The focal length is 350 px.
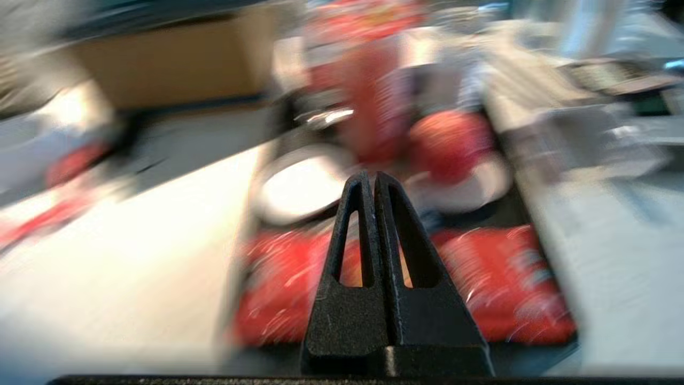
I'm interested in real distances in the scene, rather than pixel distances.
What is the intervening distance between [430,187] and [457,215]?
0.148ft

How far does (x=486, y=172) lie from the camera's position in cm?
43.2

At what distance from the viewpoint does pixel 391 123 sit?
41.9 centimetres

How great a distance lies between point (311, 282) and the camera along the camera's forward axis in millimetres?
340

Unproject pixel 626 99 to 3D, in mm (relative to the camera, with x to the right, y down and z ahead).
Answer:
(404, -128, 503)

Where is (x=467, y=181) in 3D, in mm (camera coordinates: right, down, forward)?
(145, -10, 412)

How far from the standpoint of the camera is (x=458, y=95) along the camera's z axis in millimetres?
517

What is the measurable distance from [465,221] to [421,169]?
0.080m

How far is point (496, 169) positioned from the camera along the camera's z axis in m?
0.439

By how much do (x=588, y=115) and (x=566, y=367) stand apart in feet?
1.144

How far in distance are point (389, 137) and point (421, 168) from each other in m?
0.055

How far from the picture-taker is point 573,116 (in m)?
0.484

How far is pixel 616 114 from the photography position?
1.564 ft

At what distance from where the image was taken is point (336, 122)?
0.542m

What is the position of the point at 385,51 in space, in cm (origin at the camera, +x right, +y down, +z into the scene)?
(4.1, -13.8, 35.3)

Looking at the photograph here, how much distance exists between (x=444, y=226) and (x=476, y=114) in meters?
0.216

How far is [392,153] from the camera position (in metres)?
0.453
